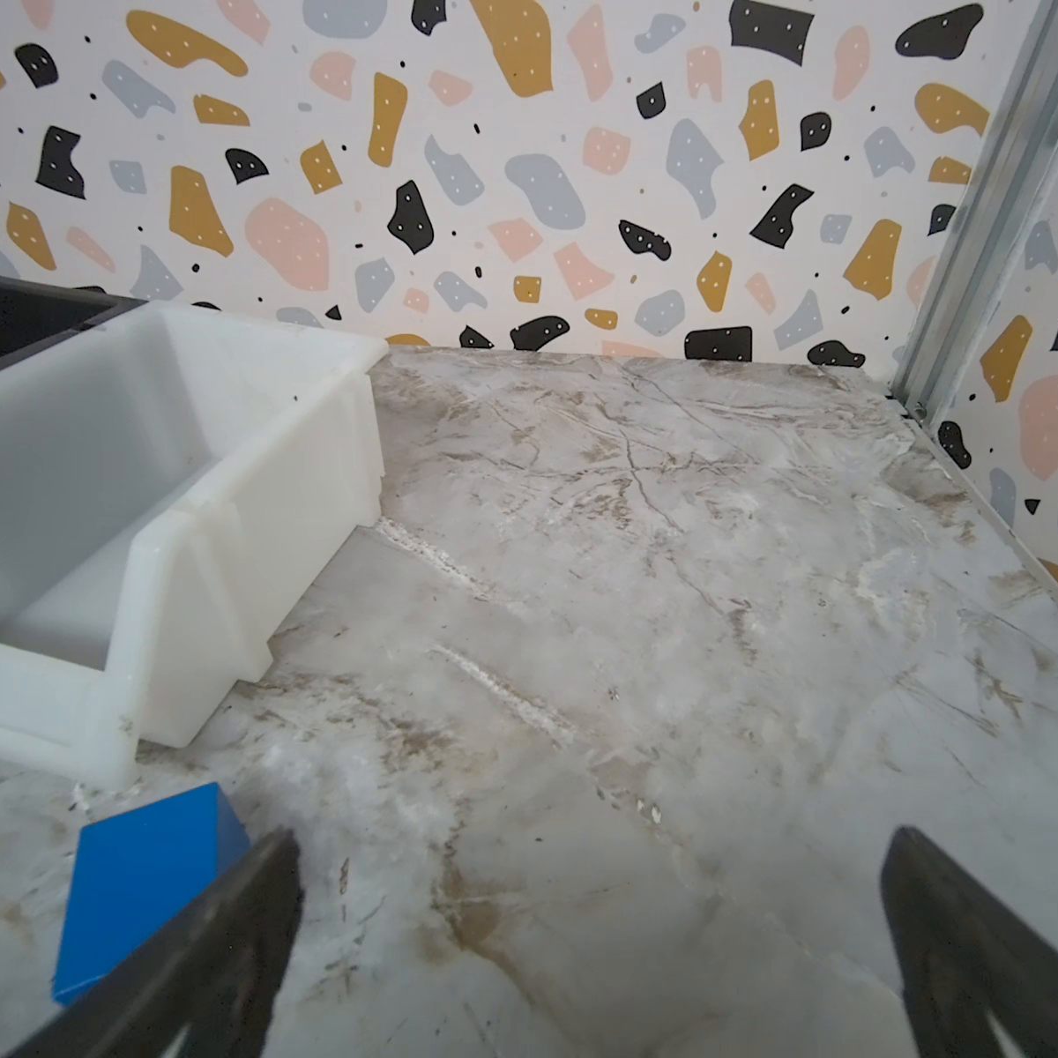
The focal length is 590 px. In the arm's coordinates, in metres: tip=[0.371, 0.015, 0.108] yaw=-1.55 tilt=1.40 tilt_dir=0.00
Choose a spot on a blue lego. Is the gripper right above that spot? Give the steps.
Blue lego: pixel (150, 857)
Where the gripper would land: (558, 1055)
Offset right in the image ≈ -0.107 m
Offset up in the image ≈ 0.030 m
Image right, in the arm's axes = (cos(yaw), sin(yaw)) = (cos(-1.55), sin(-1.55)) = (0.021, -1.000)
Image up, in the arm's axes = (-sin(yaw), cos(yaw)) = (1.000, 0.021)
Move = offset right × image right + offset up × image up = -0.107 × (0.021, -1.000) + 0.030 × (1.000, 0.021) = (0.028, 0.108) m
Goal = tip + move = (0.371, 0.015) + (0.028, 0.108) = (0.399, 0.123) m
Length of the move = √(0.028² + 0.108²) = 0.112 m
Lined up (within 0.02 m)? 0.112 ≥ 0.02, so no
